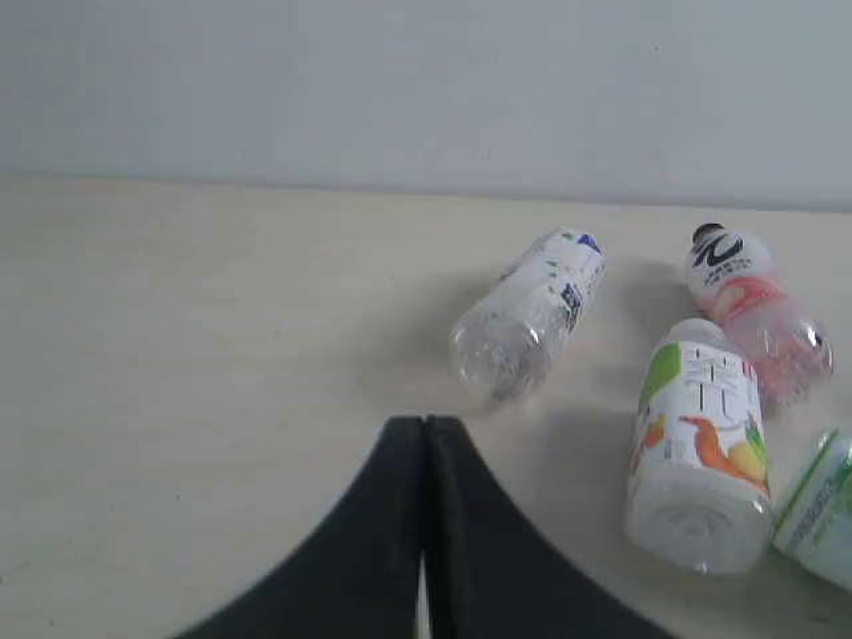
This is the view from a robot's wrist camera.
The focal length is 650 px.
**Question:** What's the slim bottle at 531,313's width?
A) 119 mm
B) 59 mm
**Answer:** B)

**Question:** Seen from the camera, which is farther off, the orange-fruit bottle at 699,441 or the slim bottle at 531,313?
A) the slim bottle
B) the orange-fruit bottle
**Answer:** A)

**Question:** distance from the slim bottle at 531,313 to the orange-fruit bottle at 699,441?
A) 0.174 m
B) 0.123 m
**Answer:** B)

